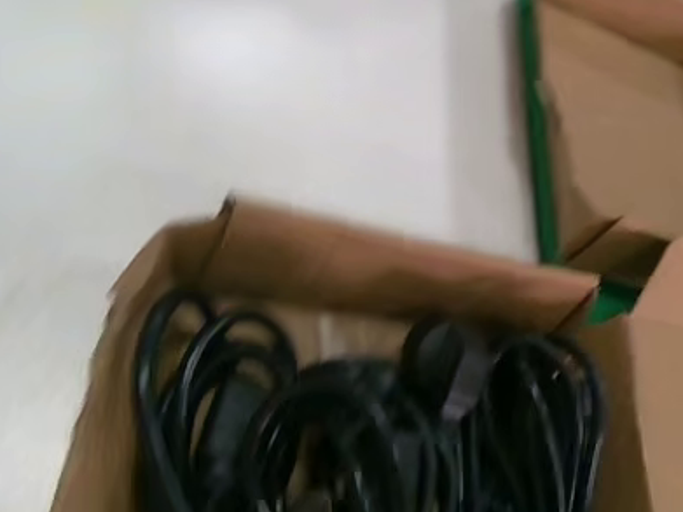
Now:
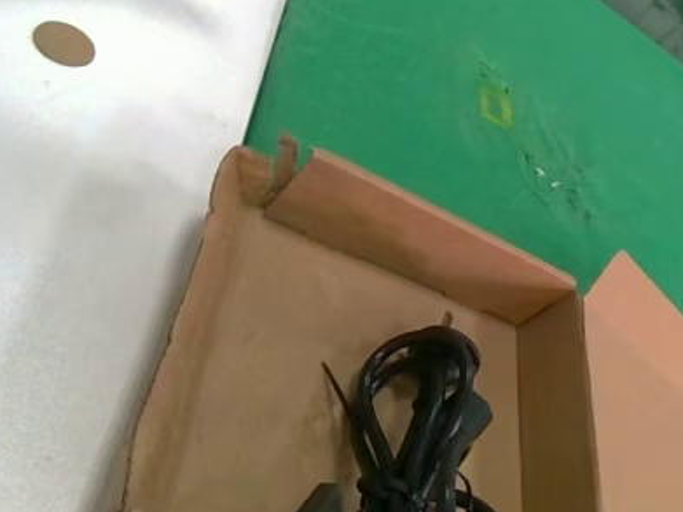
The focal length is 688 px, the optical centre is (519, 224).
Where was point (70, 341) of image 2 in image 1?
[473, 57]
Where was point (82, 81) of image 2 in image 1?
out of view
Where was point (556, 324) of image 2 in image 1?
out of view
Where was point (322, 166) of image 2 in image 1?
out of view
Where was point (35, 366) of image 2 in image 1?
[463, 67]
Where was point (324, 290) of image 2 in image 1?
[586, 40]
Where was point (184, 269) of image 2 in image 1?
[510, 26]
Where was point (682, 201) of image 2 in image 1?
out of view
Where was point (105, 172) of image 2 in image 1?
out of view
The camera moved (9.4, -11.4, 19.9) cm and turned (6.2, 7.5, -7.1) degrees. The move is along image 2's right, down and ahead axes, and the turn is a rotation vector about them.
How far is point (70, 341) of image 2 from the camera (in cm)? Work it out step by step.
Match in image 1: (473, 57)
Lens distortion: small
Without the rotation = (473, 57) rotated by (-6.2, -7.5, 7.1) degrees = (400, 122)
Shift in x = 400 - 70 = 330 px
Pixels from centre = 400 - 519 = -119 px
Depth = (focal length * move right - pixels from centre * move ahead) / shift = (688 * 9.4 - (-119) * 19.9) / 330 = (6467.2 - (-2368.1)) / 330 = 8835.3 / 330 = 26.8 cm
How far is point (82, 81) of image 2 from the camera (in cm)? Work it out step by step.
Match in image 1: out of view, so can't triangulate
Depth: about 32.2 cm
